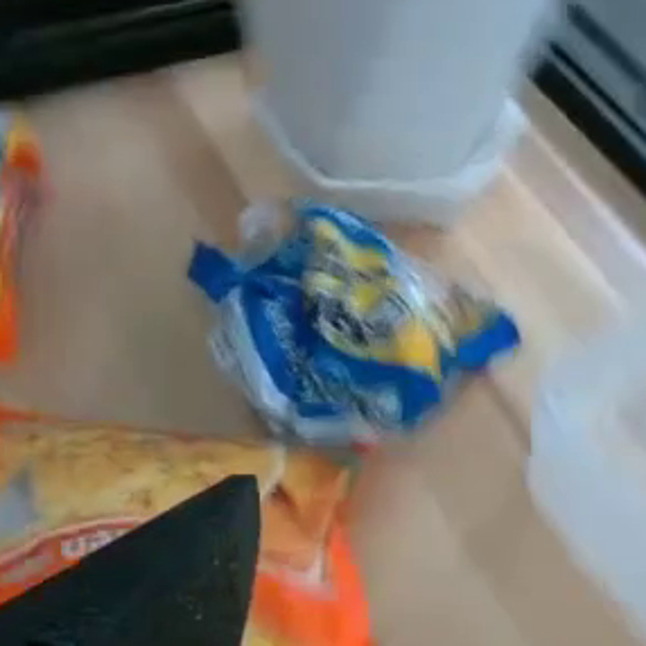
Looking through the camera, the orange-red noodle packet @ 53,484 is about 23 cm away.
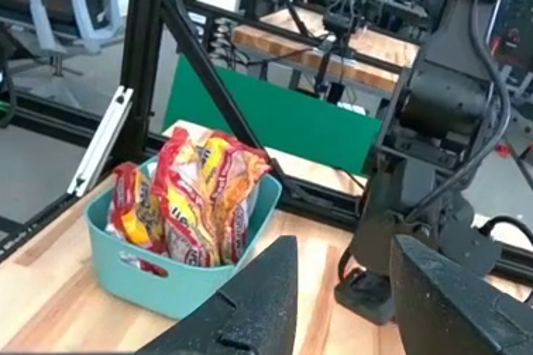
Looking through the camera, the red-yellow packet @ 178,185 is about 41 cm away.
